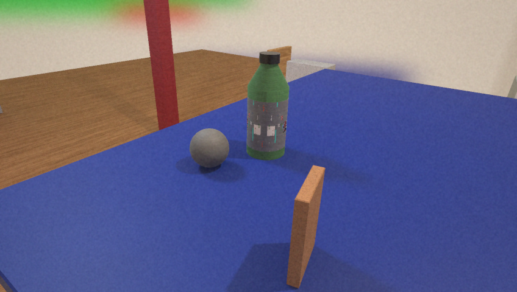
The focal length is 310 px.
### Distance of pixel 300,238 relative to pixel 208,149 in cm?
21.3 cm

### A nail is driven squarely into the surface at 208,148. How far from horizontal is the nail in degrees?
25 deg

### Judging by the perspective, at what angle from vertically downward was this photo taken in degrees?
64 deg

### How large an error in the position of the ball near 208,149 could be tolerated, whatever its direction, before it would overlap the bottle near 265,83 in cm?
3.8 cm

